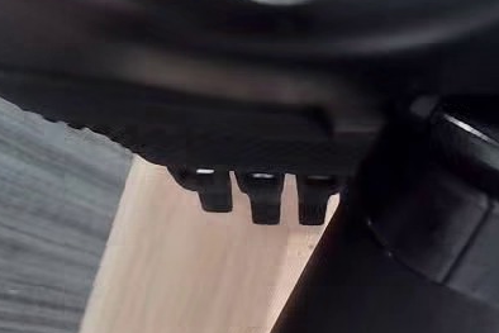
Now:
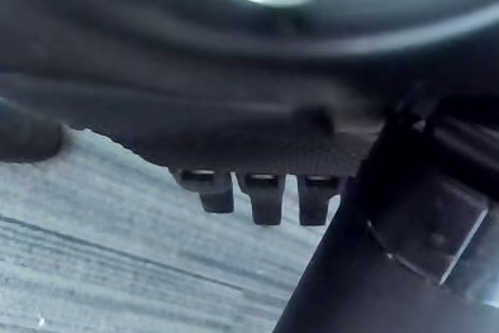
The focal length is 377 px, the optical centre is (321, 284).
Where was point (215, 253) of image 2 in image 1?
out of view
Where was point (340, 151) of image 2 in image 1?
on the gripper
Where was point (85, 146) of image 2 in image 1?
out of view
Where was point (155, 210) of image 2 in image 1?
out of view
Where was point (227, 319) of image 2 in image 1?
out of view
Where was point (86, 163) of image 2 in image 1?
out of view
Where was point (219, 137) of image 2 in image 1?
on the gripper
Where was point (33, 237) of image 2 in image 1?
out of view
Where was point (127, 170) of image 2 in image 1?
out of view
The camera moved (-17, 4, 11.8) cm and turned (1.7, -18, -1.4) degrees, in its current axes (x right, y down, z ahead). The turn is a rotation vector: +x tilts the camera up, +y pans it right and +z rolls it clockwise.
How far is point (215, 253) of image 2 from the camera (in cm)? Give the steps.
Match in image 1: out of view, so can't triangulate
Depth ≈ 52.8 cm
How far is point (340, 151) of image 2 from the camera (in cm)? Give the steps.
Match in image 1: it moves with the camera, so can't triangulate
Depth ≈ 7.0 cm
